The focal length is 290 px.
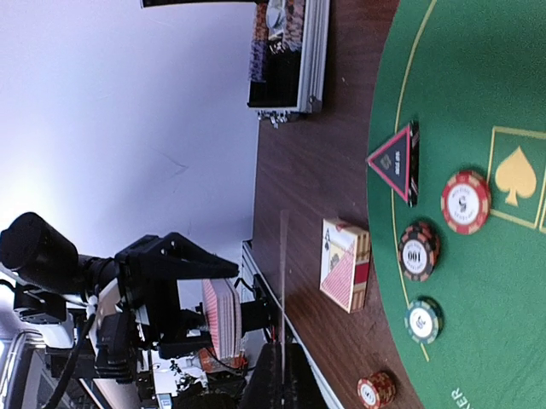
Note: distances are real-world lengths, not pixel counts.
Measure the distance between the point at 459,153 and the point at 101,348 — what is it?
0.276 meters

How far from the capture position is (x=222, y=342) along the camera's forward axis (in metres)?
0.206

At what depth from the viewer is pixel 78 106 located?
46.8 cm

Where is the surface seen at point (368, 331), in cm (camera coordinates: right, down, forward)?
(10.2, 14.5, 29.3)

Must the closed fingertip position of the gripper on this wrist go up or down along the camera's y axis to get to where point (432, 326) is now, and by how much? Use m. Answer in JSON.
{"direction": "down", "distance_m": 0.047}

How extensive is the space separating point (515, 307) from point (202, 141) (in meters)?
0.597

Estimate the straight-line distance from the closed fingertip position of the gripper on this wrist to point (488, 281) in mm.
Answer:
159

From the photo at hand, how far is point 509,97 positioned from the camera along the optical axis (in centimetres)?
13.2

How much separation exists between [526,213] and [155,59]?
61.2 cm

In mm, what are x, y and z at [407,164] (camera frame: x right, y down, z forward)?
(104, -30, 215)

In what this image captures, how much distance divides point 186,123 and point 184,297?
1.531 feet

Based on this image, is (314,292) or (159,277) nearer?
(159,277)

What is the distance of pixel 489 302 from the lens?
15.6cm

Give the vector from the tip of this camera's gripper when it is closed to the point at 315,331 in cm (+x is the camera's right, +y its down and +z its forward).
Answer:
(5.6, 14.2, 31.8)

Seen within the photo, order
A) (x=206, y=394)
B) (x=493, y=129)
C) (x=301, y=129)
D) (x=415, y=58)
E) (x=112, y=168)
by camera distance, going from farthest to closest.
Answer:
(x=206, y=394), (x=112, y=168), (x=301, y=129), (x=415, y=58), (x=493, y=129)

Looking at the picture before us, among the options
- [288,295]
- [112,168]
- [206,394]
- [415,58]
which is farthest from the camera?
[206,394]

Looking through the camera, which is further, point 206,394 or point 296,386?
point 206,394

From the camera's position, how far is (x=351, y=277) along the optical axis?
11.28 inches

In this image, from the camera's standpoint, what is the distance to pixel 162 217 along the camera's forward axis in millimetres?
636

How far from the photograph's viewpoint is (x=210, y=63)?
53.9cm

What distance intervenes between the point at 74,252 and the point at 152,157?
387mm

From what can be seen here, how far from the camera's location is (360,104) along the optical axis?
0.279 meters

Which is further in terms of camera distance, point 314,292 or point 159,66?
point 159,66

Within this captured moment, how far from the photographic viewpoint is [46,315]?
0.731 feet

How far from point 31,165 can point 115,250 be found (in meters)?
0.286

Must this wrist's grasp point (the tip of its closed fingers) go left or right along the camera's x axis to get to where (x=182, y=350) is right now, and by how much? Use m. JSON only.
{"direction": "left", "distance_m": 0.088}

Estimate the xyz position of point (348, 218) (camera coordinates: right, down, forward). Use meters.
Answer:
(0.080, 0.019, 0.320)
